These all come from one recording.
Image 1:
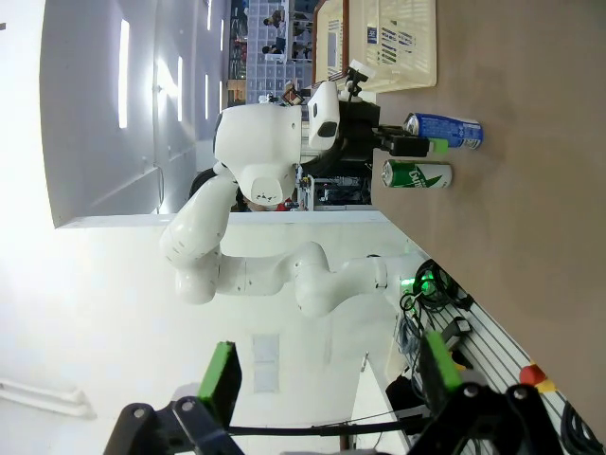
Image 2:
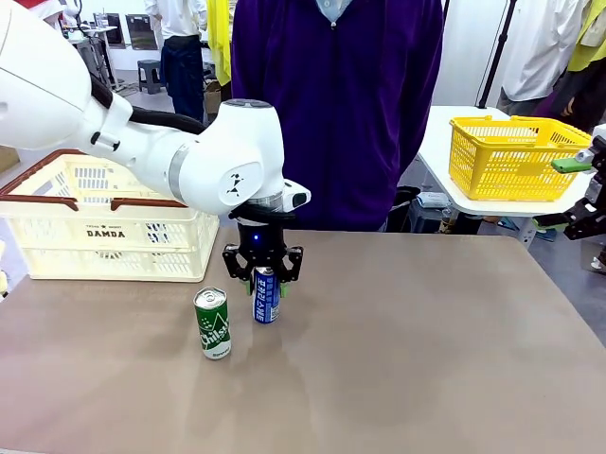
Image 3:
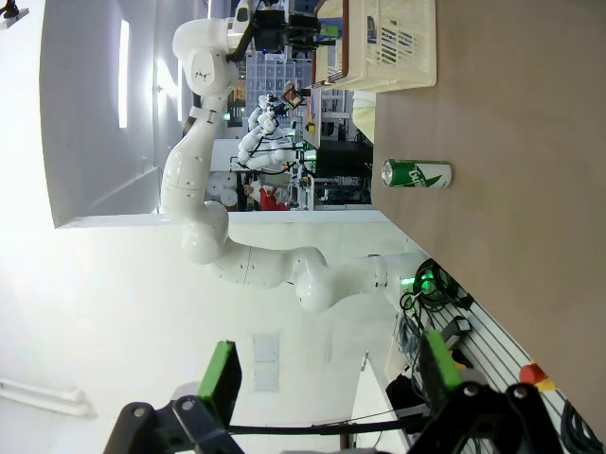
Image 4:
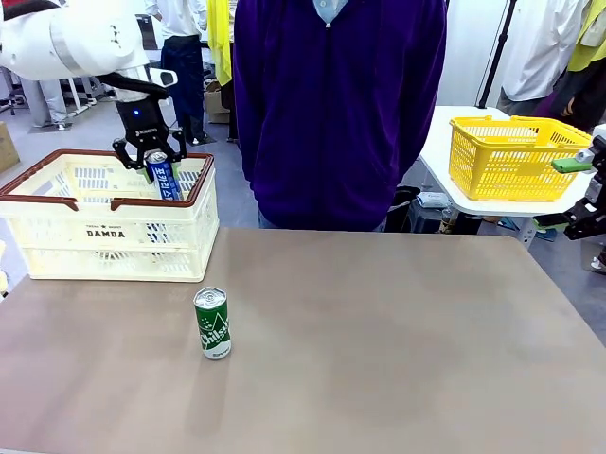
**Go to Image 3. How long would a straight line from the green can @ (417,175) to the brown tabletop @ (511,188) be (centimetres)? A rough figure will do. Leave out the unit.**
18

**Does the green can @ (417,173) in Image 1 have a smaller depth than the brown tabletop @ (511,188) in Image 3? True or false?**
False

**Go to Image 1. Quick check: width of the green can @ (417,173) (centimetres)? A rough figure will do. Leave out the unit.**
5

